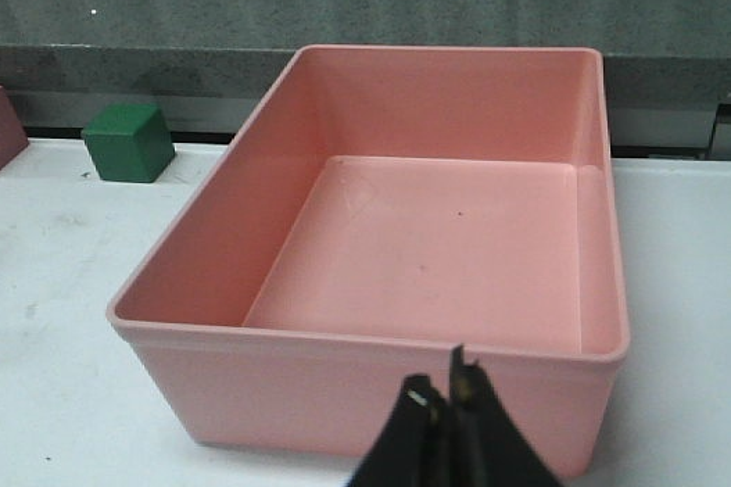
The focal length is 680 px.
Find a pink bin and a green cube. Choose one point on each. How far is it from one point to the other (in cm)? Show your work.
Pink bin: at (408, 204), depth ≈ 54.4 cm
Green cube: at (128, 142), depth ≈ 57.0 cm
Difference in the image plane ≈ 23.9 cm
Depth difference = 57.0 − 54.4 = 2.6 cm
Total distance = √(difference in the image plane² + depth difference²) = √(23.9² + 2.6²) = 24.0 cm
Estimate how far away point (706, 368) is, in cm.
40.6
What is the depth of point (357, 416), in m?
0.338
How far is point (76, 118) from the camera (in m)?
0.658
